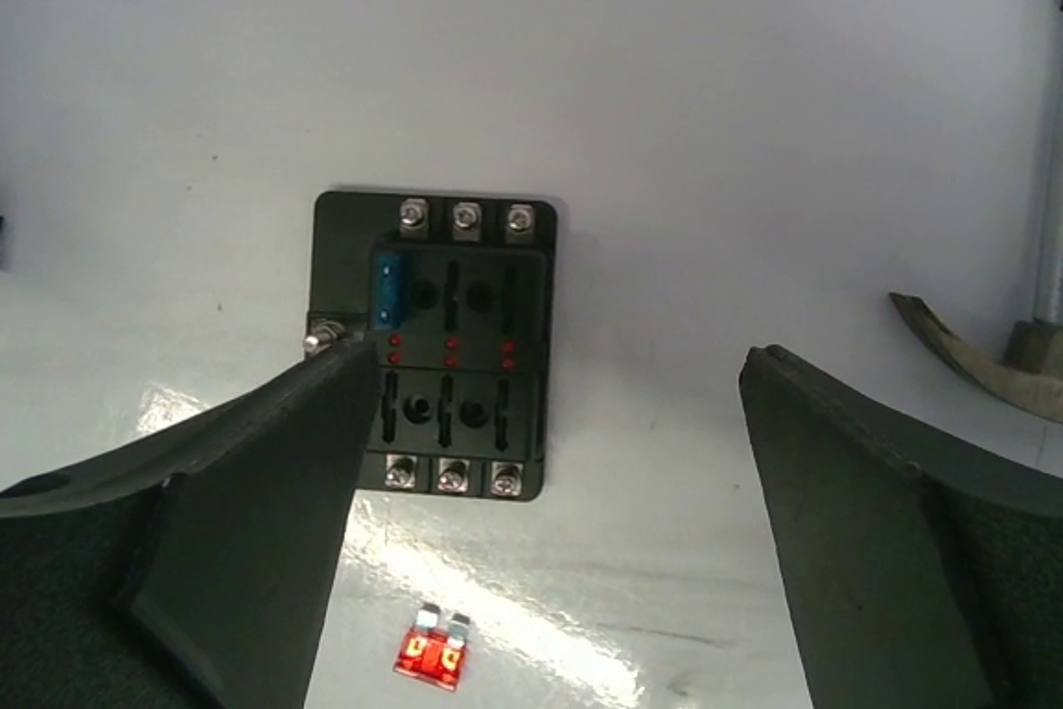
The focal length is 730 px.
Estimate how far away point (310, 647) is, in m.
0.11
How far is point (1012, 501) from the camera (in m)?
0.07
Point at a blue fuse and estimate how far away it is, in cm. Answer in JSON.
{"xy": [391, 266], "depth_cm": 18.5}
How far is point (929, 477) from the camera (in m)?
0.08
